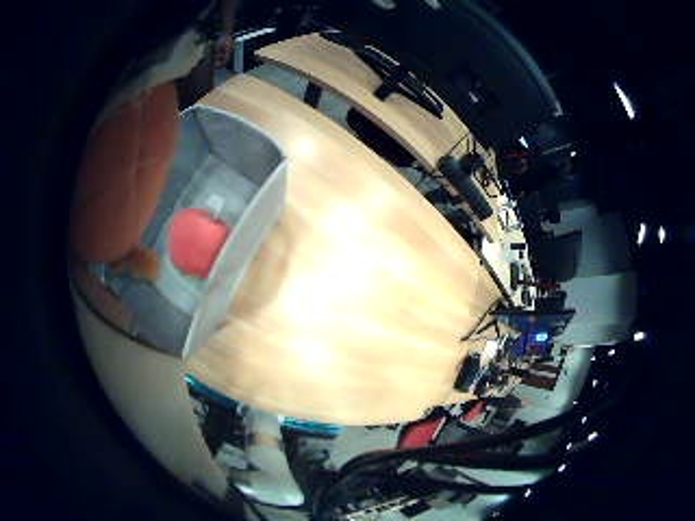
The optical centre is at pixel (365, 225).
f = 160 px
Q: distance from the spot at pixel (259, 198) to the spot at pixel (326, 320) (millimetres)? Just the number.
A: 284
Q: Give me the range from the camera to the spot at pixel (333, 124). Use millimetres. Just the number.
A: 409
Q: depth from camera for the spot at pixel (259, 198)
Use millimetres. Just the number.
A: 169
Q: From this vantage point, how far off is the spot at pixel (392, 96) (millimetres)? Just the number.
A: 459
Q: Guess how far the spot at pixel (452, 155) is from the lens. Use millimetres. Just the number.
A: 546
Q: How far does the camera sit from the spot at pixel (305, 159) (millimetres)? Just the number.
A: 360
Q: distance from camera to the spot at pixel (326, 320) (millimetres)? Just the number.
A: 329
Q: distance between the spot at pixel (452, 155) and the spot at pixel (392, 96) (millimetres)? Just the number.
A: 321
